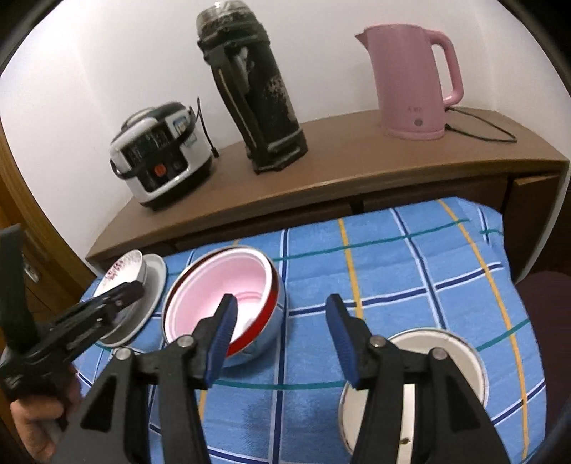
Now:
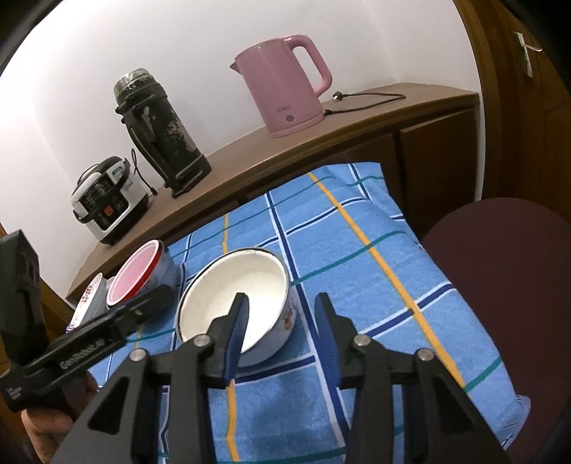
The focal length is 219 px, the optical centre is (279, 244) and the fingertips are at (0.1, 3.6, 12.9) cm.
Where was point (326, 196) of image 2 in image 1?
[472, 249]
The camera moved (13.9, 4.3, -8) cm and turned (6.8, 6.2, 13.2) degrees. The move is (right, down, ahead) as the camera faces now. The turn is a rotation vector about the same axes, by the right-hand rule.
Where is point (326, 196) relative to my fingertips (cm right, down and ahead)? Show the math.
Match in image 1: (472, 249)
Lens distortion: too large to triangulate
Estimated depth ≈ 28.5 cm
Right of the camera ≈ 6.4 cm
Down from the camera ≈ -6.4 cm
Offset = (right, down, depth) - fingertips = (6.4, -6.4, 28.5) - (0.1, 3.6, 12.9) = (6.3, -10.0, 15.6) cm
If I closed now, would that point be between the fingertips? no
